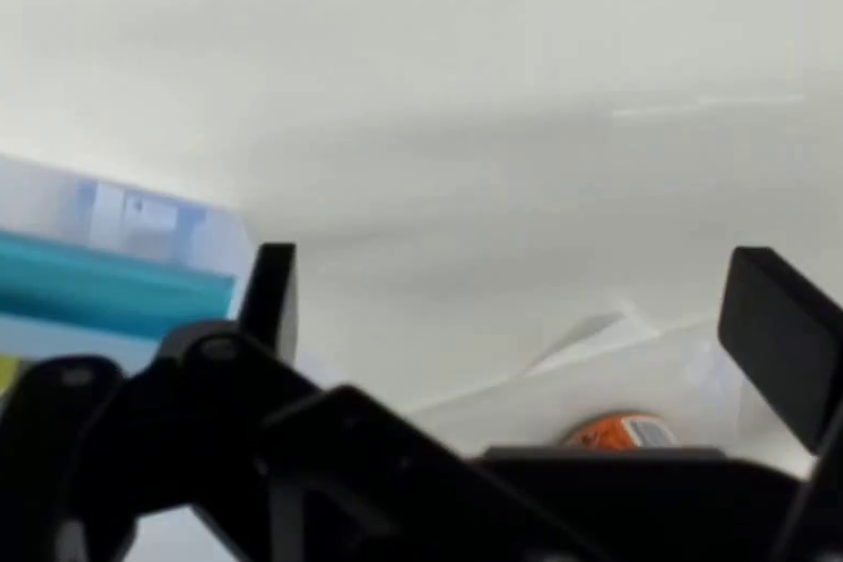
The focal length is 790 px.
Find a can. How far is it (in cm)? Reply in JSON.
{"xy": [624, 432], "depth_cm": 44.0}
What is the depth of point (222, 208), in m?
0.338
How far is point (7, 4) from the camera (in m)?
0.280
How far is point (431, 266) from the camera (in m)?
0.376
